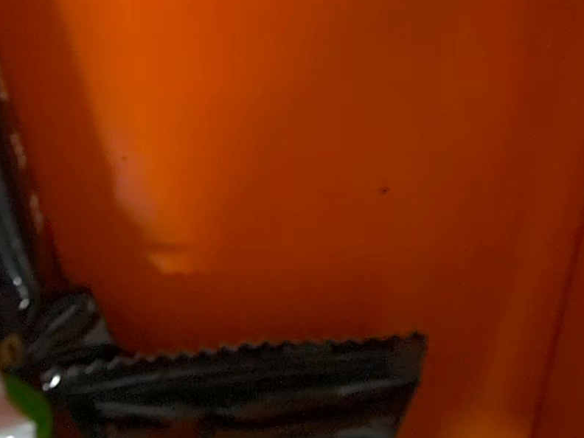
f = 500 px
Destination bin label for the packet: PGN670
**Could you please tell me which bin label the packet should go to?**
Bin label PGN670.

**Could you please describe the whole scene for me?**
The view is a blurry close-up dominated by a smooth orange surface with a brighter patch towards the upper left. Shiny black packaging with a serrated edge lies along the bottom, and more dark glossy material is at the left. A small bit of green and something pale show in the lower-left corner.

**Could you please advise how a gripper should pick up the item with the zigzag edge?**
Pinch it gently near the zigzag edge, since it looks thin and flexible and could tear or crush if squeezed hard.

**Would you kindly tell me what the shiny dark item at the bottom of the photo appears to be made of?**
It seems to be made of thin, glossy plastic or foil film.

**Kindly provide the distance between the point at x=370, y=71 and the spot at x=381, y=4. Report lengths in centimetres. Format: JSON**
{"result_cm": 0.8}

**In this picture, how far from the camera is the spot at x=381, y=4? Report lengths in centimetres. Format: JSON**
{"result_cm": 6.5}

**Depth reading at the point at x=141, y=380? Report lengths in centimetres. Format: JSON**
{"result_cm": 6.6}

